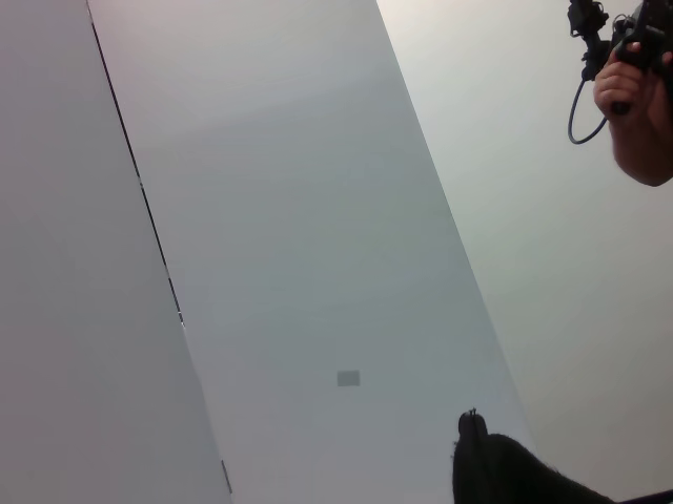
Q: Answer this for the image: point (589, 149) closer to the camera than point (219, 219)?
A: No.
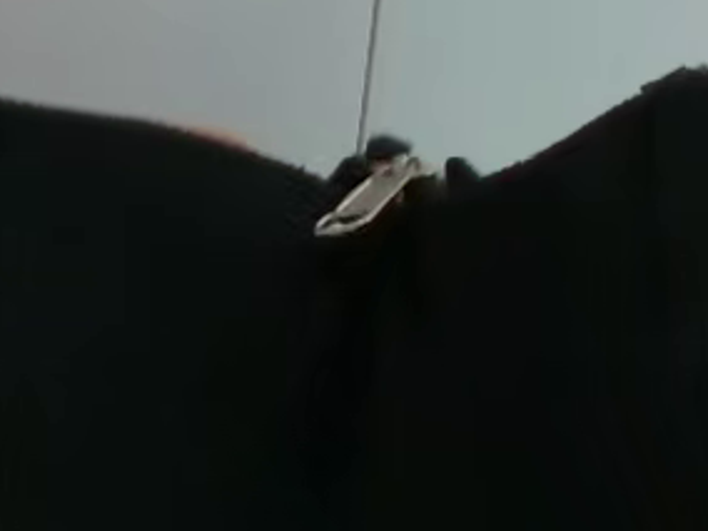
Q: Answer this for the image: point (477, 1) closer to the camera than point (694, 58)?
A: Yes.
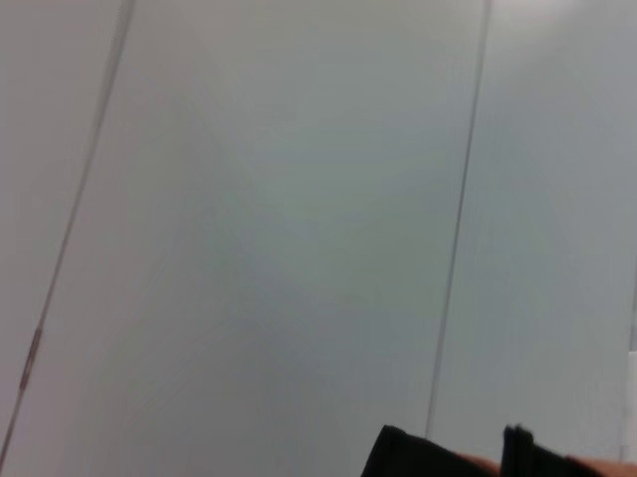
Q: Answer this for the image: point (572, 298) closer to the camera than point (319, 335)?
A: No.
